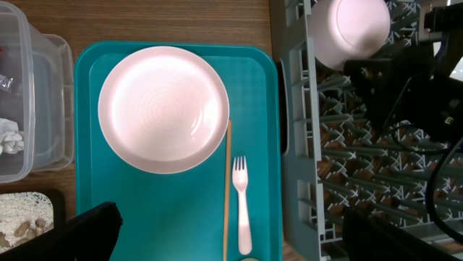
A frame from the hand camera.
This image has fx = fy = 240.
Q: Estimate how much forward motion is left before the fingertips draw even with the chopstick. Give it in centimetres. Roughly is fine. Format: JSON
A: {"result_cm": 27}
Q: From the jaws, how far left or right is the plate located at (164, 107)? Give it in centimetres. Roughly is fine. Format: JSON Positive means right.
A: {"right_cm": -10}
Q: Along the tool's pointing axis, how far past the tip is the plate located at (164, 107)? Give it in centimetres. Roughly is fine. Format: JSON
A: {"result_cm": 27}
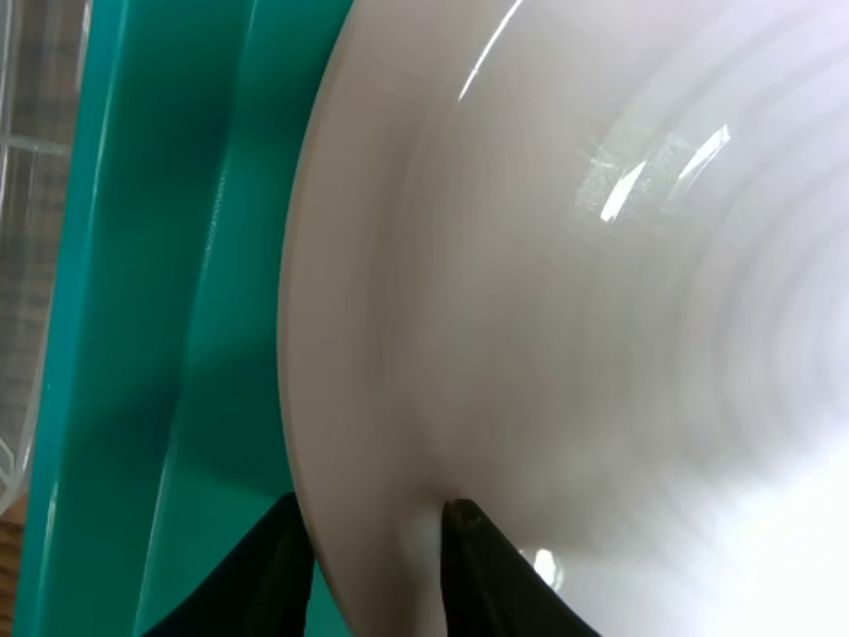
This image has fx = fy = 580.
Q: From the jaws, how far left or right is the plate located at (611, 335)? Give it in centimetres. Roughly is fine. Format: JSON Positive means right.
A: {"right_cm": 4}
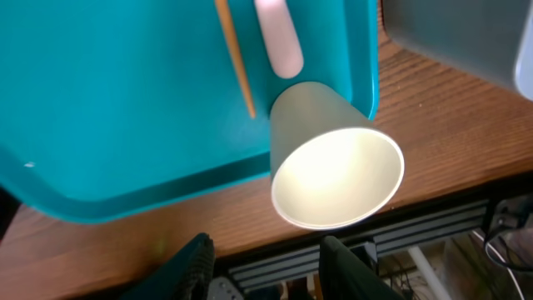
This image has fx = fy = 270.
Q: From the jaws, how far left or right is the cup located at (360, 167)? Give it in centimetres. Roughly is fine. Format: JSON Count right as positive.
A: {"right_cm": 6}
